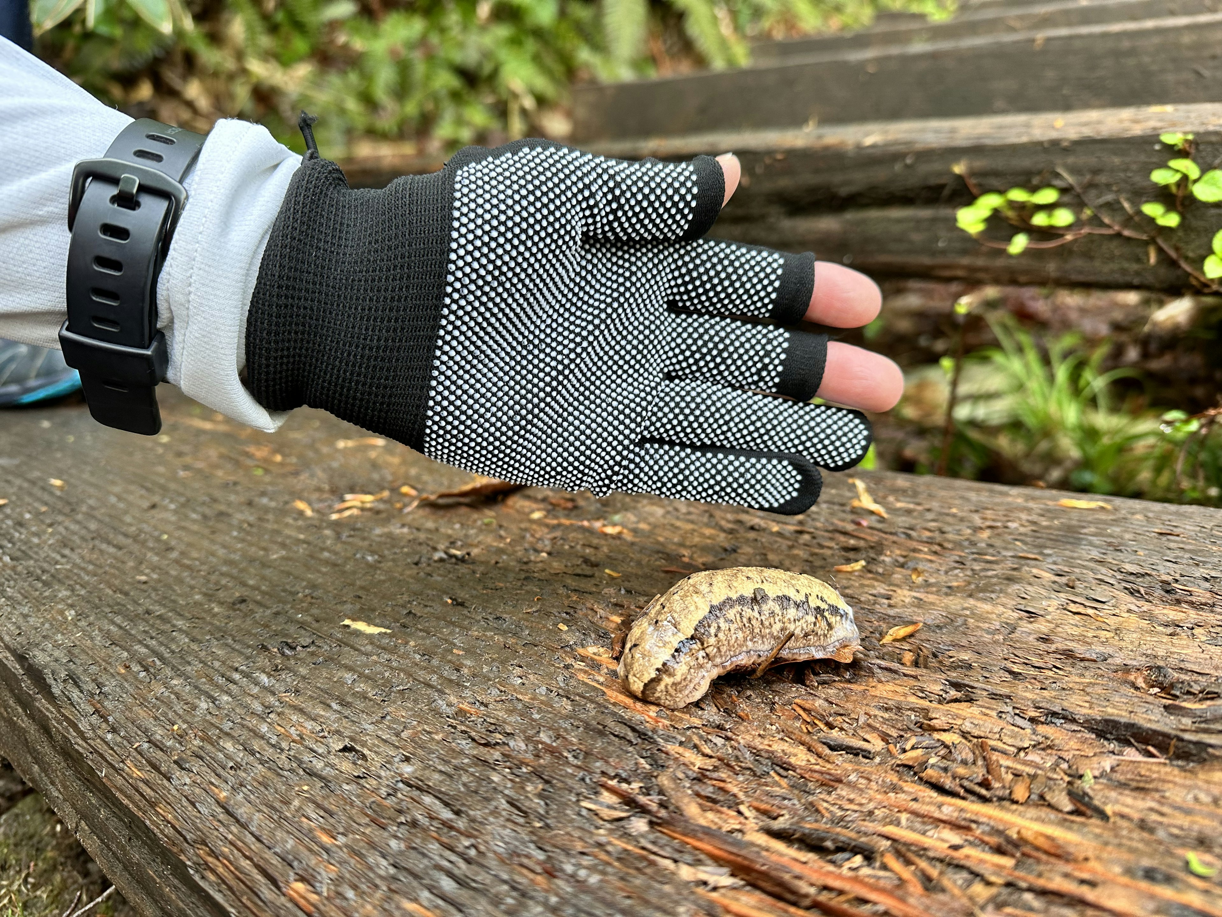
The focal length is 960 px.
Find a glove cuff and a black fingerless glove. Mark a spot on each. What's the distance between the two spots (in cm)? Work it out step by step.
Glove cuff: pixel (351, 298), depth ~ 31.2 cm
Black fingerless glove: pixel (550, 327), depth ~ 32.4 cm
Difference in the image plane ~ 6.4 cm
Depth difference = 32.4 - 31.2 = 1.2 cm
Total distance = sqrt(difference in the image plane**2 + depth difference**2) = sqrt(6.4**2 + 1.2**2) = 6.5 cm
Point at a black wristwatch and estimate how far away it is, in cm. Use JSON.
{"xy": [123, 269], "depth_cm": 28.7}
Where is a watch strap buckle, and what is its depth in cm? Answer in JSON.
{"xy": [127, 186], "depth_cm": 28.5}
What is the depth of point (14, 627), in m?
0.299
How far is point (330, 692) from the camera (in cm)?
26.9
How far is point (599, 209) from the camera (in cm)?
31.9
